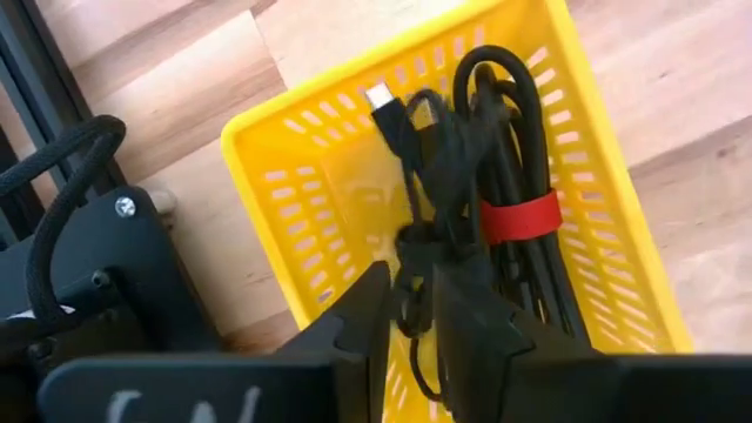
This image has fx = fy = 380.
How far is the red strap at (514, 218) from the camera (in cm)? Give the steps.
Real span ≈ 2.6 cm
Endpoints: (482, 223), (560, 213)
Span in the image = √((560 - 482)² + (223 - 213)²) = 79 px
Depth = focal length · real span / span in the image = 380 · 2.6 / 79 = 12.5 cm
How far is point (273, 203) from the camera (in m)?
0.13
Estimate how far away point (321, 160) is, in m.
0.18
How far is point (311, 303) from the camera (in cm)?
13.3
